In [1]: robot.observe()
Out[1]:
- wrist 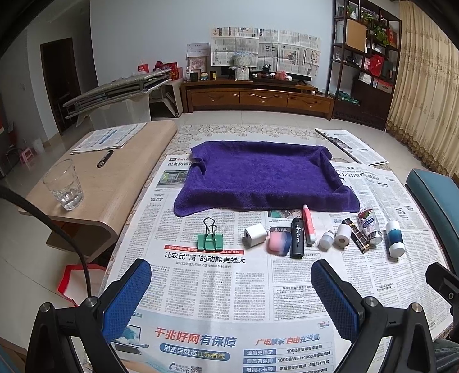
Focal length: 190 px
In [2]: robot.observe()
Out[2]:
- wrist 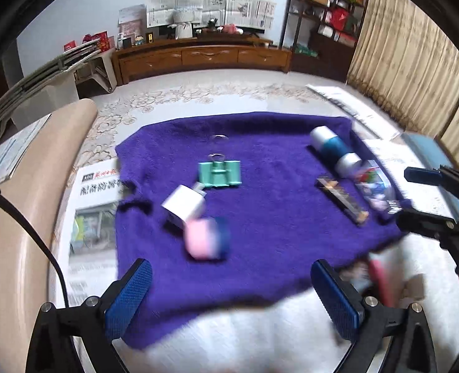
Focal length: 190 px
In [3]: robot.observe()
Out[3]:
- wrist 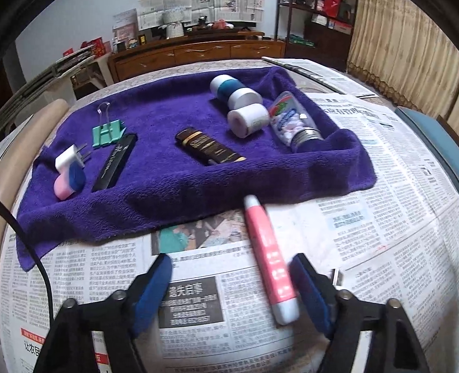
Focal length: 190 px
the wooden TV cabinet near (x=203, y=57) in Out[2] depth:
1570 mm
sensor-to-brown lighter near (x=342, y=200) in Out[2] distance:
196 mm
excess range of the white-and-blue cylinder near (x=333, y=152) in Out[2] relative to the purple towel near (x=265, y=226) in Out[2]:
47 mm
